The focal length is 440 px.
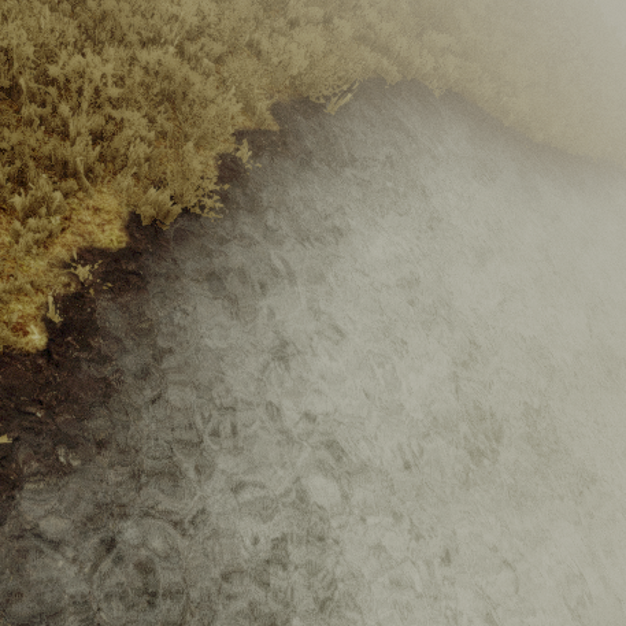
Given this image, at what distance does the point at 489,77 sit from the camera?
12911mm

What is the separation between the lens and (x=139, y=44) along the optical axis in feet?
18.8

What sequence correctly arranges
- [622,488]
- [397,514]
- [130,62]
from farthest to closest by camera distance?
1. [622,488]
2. [130,62]
3. [397,514]

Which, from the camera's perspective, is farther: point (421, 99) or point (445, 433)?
point (421, 99)

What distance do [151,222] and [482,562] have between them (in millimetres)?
5698

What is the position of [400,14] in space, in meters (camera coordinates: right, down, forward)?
(1.92, -6.65, 10.88)

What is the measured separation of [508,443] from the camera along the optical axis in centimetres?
673

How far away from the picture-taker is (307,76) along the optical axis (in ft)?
24.7

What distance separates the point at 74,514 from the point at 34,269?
2229mm

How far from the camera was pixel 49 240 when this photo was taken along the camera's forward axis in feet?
13.6

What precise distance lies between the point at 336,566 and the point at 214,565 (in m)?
1.33

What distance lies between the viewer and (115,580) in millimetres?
3135

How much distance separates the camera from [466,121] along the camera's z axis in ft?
38.1

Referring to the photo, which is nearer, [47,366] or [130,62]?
[47,366]

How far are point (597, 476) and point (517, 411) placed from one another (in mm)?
1978

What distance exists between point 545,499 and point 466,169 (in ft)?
23.1

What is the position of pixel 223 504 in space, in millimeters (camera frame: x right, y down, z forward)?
(-844, 1817, 3909)

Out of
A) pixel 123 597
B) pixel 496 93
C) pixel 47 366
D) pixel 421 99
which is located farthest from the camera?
pixel 496 93

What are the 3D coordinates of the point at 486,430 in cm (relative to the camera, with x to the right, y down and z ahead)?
(258, 179, 660)

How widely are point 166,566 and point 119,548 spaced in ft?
1.36

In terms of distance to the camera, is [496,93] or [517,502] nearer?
[517,502]

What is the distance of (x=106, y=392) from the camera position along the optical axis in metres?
3.77

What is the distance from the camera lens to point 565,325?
31.3 feet
